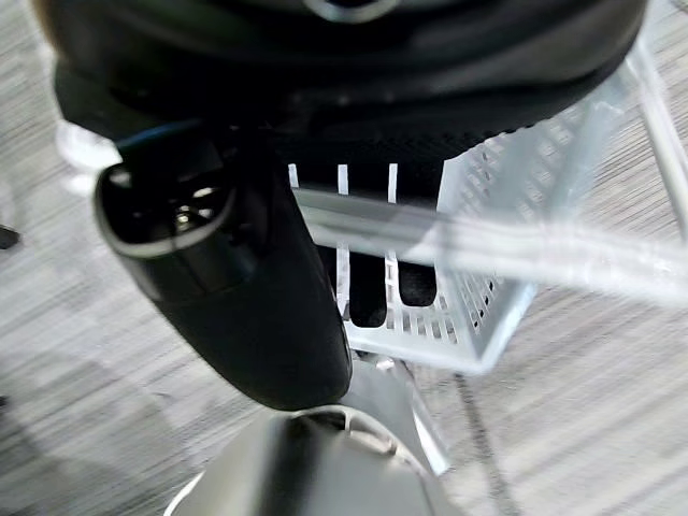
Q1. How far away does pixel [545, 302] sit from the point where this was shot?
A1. 613 millimetres

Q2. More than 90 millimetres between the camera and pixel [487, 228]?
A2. yep

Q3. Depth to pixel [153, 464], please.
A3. 621 millimetres

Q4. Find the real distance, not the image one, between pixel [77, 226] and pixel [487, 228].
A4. 962 millimetres

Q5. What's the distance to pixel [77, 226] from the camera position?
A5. 779 millimetres

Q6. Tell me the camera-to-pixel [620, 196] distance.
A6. 637 millimetres

